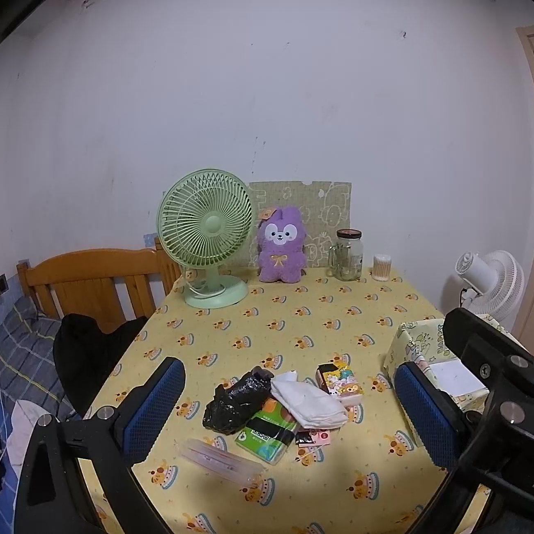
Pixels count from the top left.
If the left half of the photo were blacked out, could you still see the part of the cotton-swab tub near <382, 267>?
yes
Starting a slow downward pan at the top of the picture, which would a viewer see before the other: the green desk fan near <210, 242> or the green tissue pack near <267, 434>?
the green desk fan
